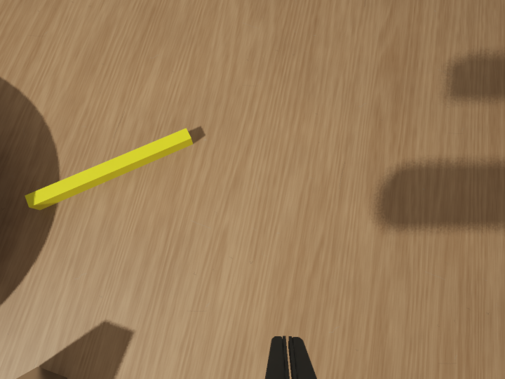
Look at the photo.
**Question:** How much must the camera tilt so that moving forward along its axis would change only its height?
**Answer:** 14°

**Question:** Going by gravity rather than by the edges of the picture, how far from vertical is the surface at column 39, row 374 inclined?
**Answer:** 0°

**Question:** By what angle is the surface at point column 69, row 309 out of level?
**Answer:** 0°

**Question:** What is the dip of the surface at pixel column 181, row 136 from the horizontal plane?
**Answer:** 0°

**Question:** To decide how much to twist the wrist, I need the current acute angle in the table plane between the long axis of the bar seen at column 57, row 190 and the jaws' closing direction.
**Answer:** 29°

